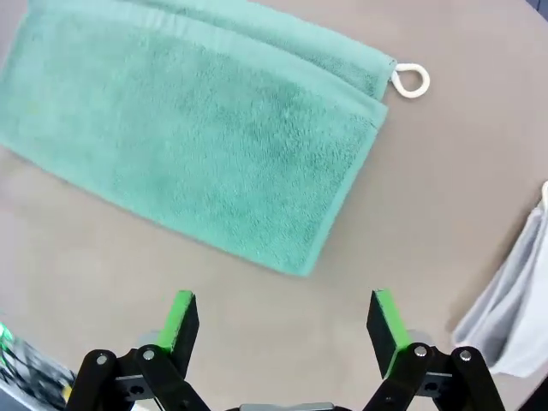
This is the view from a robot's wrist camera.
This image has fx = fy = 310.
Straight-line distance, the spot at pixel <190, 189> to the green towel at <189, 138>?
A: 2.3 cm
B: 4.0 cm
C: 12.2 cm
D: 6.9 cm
B: 4.0 cm
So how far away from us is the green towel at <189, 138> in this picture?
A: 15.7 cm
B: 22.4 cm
B: 22.4 cm
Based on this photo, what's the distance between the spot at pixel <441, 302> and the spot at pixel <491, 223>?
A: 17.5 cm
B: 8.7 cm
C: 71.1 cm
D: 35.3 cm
B: 8.7 cm
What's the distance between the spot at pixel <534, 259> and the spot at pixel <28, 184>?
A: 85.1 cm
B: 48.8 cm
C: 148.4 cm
B: 48.8 cm
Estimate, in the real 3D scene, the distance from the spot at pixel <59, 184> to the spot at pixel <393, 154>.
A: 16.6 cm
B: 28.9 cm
B: 28.9 cm
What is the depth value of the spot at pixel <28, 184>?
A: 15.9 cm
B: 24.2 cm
B: 24.2 cm
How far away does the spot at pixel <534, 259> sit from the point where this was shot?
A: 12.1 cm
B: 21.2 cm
B: 21.2 cm
